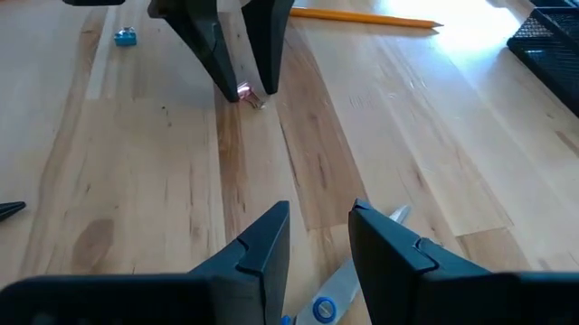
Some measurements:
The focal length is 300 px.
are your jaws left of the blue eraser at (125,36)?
no
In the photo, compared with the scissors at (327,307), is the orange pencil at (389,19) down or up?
up
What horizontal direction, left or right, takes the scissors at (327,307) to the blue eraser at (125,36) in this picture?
left
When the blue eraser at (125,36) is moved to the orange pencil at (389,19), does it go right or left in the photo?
right
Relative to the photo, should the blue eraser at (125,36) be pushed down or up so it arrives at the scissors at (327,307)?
down
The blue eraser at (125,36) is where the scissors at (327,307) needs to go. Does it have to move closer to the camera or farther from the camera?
farther
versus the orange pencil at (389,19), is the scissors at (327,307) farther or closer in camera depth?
closer
